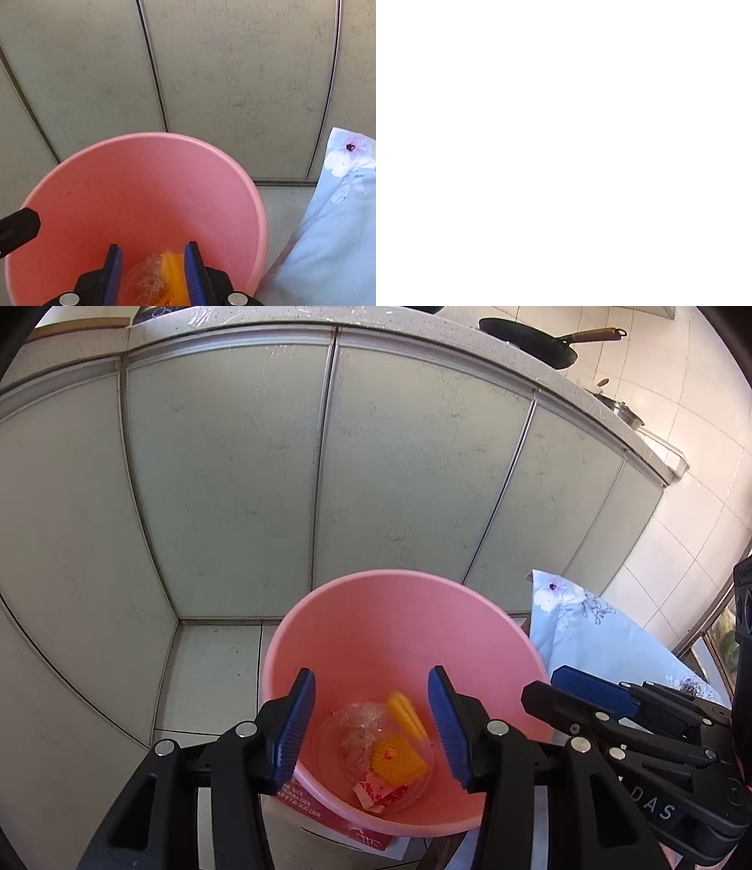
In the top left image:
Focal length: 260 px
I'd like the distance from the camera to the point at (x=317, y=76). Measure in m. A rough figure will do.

That's 0.51 m.

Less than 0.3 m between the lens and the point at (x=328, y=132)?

No

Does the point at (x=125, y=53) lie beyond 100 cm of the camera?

No

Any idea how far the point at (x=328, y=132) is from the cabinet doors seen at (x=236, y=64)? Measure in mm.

approx 302 mm

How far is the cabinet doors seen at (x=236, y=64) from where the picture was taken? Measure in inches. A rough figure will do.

Maybe 21 in.

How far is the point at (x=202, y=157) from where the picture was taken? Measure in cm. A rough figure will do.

It's about 25 cm away.

